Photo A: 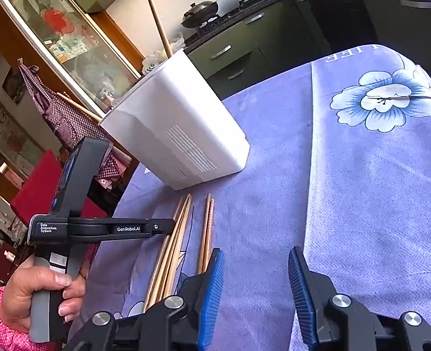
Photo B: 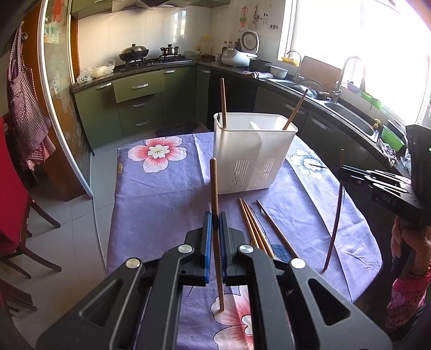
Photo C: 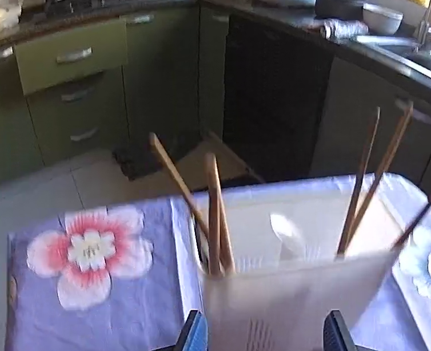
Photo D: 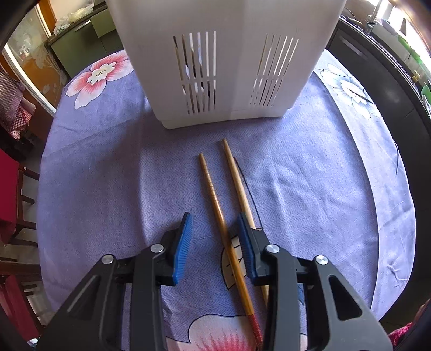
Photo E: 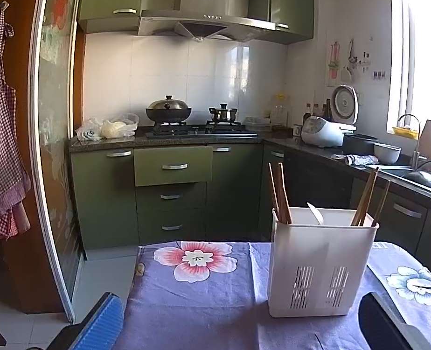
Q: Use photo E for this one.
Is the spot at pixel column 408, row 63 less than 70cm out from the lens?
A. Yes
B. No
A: B
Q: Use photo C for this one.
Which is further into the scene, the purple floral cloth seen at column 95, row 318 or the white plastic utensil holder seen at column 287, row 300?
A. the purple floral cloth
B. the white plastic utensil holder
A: A
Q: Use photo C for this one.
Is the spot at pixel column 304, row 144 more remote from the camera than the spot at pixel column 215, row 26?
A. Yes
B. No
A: B
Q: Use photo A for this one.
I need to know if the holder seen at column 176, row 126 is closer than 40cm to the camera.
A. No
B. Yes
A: B
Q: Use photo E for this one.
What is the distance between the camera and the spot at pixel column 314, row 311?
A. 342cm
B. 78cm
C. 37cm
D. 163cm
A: C
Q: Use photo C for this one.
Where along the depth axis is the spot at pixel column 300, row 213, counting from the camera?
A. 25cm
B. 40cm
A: A
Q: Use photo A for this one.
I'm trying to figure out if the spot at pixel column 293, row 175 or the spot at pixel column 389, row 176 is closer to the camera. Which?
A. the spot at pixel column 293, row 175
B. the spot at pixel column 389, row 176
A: B
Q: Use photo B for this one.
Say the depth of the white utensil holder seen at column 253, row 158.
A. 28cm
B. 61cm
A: A
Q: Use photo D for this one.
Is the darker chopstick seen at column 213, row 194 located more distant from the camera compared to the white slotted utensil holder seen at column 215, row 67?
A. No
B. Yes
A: B
